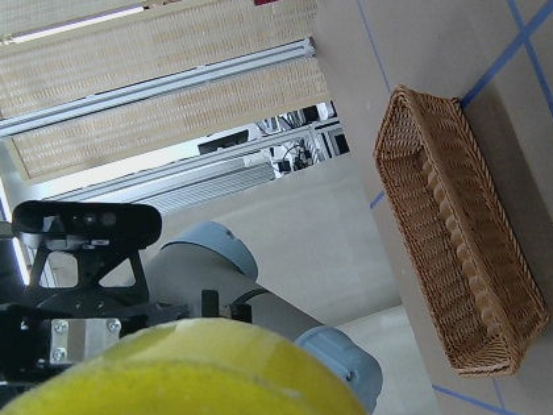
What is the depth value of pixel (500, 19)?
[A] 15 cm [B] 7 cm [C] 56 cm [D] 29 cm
C
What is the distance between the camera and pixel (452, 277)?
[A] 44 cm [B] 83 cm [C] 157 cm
B
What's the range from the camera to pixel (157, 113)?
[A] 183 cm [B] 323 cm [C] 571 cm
A
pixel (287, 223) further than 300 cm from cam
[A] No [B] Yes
A
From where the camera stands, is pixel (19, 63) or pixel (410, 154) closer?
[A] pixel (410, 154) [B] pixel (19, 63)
A
